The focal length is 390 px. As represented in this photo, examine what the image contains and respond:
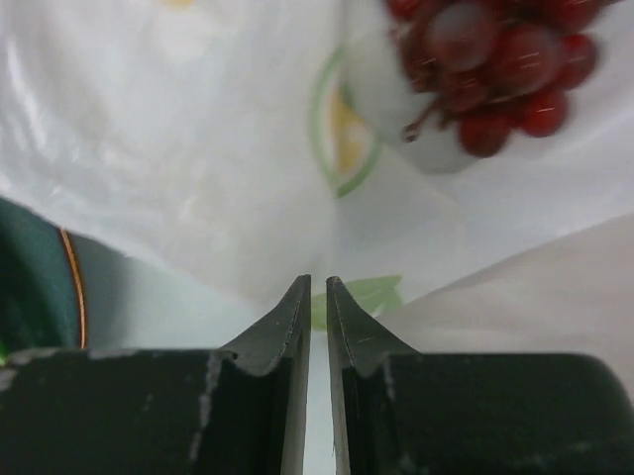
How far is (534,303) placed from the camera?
0.192m

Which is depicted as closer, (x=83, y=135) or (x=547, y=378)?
(x=547, y=378)

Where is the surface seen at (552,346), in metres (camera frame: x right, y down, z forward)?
(0.123, 0.059, 0.199)

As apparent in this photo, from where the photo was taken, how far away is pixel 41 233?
0.468 feet

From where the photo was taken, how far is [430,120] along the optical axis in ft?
0.521

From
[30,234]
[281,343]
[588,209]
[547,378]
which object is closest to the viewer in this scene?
[547,378]

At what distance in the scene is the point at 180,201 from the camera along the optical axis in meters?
0.164

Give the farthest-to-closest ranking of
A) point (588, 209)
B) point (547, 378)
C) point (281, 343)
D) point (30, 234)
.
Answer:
point (588, 209) > point (30, 234) > point (281, 343) > point (547, 378)

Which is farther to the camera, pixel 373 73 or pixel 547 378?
pixel 373 73

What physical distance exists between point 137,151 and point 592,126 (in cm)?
19.8

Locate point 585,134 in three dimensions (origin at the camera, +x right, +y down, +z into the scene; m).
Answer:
(0.121, -0.045, 0.171)

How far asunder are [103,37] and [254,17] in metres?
0.060

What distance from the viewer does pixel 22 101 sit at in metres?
0.152

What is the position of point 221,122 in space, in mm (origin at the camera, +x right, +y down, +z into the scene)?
(-40, -46, 160)

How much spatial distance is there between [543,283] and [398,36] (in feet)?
0.449

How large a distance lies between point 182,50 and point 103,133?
47 mm

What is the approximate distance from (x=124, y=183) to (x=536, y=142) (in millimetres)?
180

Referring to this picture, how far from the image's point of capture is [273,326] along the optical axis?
9.5 cm

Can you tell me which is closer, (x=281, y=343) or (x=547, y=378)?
(x=547, y=378)

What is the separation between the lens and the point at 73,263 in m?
0.145

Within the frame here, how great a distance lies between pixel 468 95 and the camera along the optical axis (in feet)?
0.430

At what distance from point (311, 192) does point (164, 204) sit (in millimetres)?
62

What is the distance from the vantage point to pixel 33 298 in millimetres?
148
